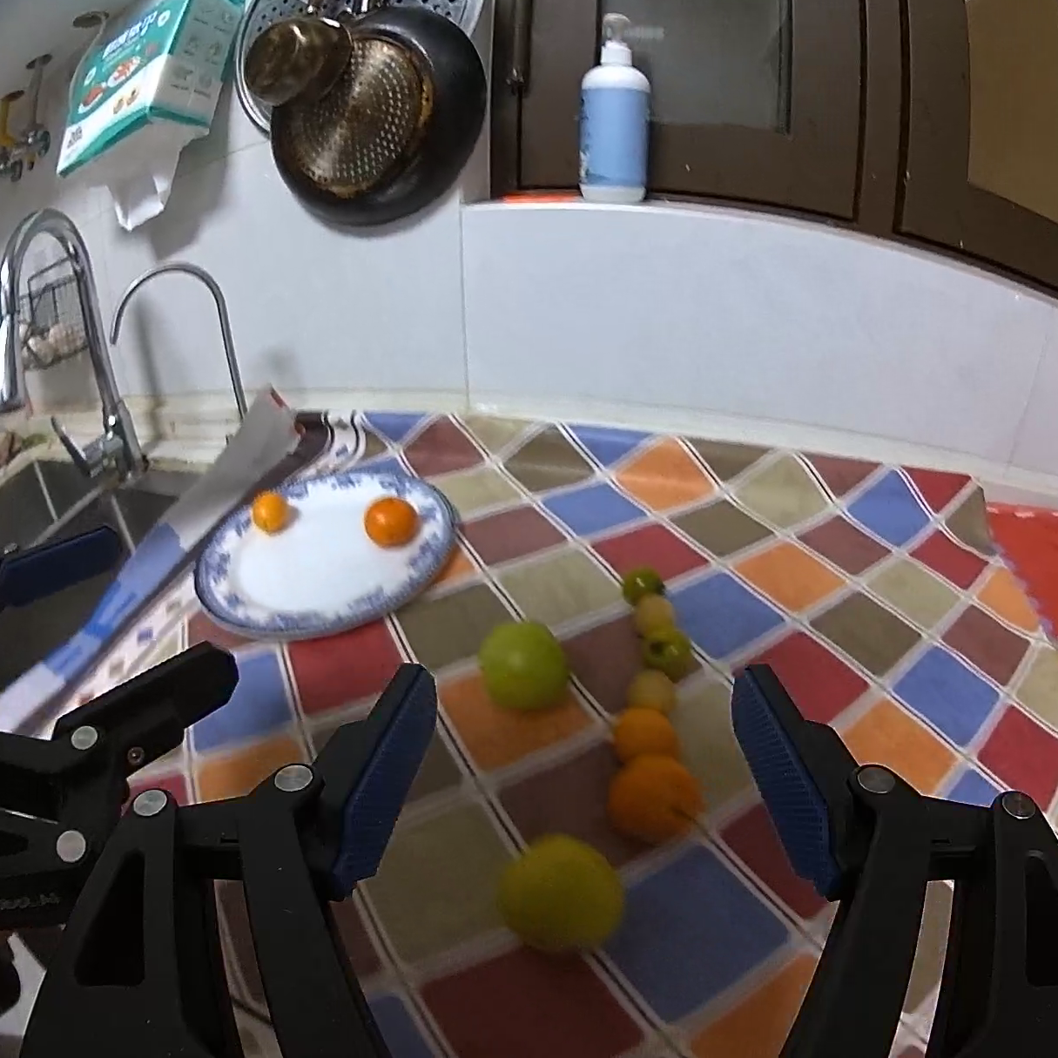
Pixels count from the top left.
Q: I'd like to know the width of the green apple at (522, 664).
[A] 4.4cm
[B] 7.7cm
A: A
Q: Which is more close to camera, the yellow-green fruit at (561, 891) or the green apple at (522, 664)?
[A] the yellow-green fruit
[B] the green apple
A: A
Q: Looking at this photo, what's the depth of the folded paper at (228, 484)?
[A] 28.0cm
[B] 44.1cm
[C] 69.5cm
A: B
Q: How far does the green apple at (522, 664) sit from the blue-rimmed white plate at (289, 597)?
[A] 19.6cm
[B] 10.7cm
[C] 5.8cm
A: A
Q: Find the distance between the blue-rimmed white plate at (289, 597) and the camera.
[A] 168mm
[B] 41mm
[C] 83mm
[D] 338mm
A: D
